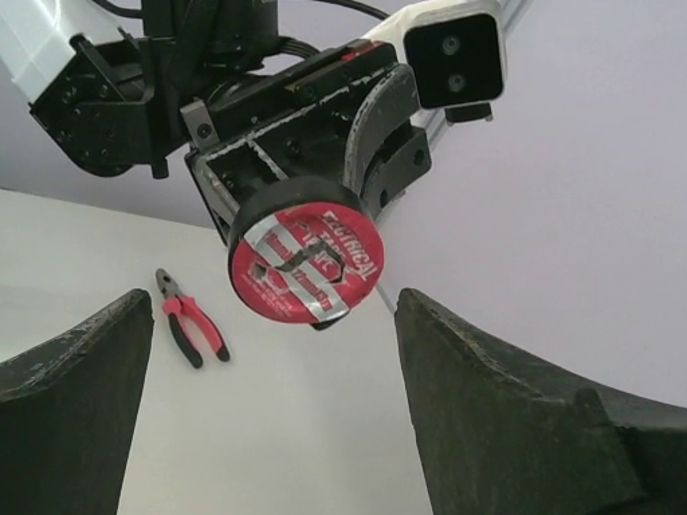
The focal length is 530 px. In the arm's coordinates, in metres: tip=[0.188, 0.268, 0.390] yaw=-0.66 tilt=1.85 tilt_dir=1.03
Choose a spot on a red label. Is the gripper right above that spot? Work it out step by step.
Red label: pixel (307, 263)
Spot straight below the gripper: (274, 301)
Error right in the image ~ 0.003 m
Error up in the image ~ 0.000 m
Image right, in the arm's axes = (cos(yaw), sin(yaw)) = (cos(-0.66), sin(-0.66)) = (0.790, -0.613)
Image up, in the arm's axes = (-sin(yaw), cos(yaw)) = (0.613, 0.790)
Move = error right * image right + error up * image up = 0.003 * (0.790, -0.613) + 0.000 * (0.613, 0.790) = (0.002, -0.002) m
New position = tip + move = (0.188, 0.268) + (0.002, -0.002) = (0.190, 0.266) m
Length of the move = sqrt(0.002**2 + (-0.002)**2) = 0.003 m
Lined up (within 0.02 m)? 0.003 < 0.02, so yes
